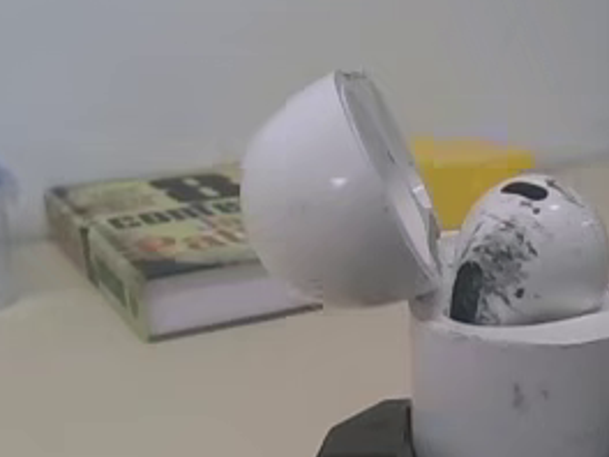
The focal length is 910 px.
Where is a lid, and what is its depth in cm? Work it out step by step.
Position in the image: (324, 192)
Edge pixels: (291, 99), (374, 306)
Apparent span = √((374 − 291)² + (306 − 99)²) = 223 px
Real span ≈ 1.9 cm
Depth = focal length × real span / apparent span = 910 × 1.9 / 223 = 7.8 cm
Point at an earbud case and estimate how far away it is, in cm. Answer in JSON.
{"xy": [520, 435], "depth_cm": 7.7}
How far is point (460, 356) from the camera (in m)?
0.08
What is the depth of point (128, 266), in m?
0.45
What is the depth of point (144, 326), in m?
0.43
